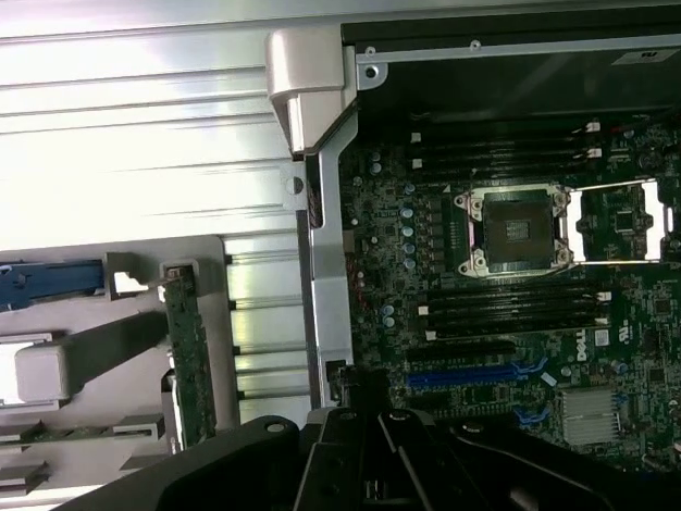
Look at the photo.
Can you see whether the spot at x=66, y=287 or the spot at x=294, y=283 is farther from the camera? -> The spot at x=294, y=283.
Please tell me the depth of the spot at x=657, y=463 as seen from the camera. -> Approx. 36 cm.
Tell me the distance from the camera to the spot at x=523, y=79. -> Approx. 26 cm.
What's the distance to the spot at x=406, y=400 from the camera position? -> Approx. 35 cm.
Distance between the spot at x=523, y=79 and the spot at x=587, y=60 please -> Approx. 4 cm.
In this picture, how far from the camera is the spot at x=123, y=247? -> Approx. 36 cm.
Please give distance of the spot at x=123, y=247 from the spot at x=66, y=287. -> Approx. 9 cm.
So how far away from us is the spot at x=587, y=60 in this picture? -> Approx. 23 cm.
